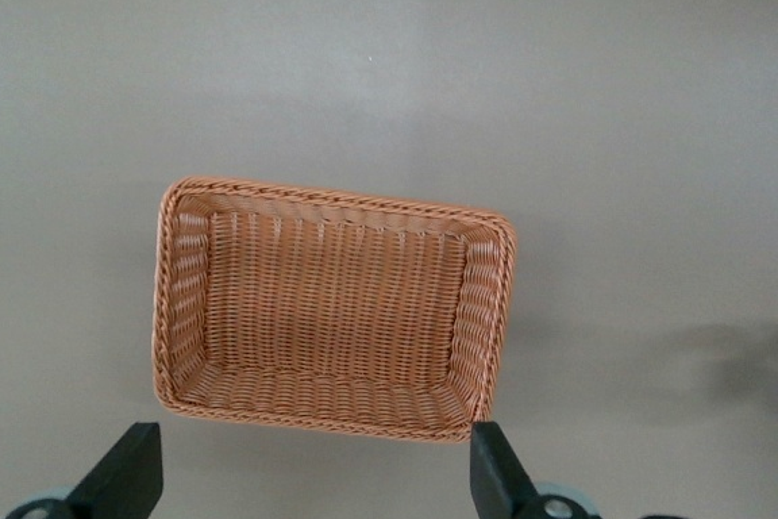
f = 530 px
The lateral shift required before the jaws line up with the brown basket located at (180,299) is 16 cm left.
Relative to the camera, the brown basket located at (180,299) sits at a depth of 53 cm.
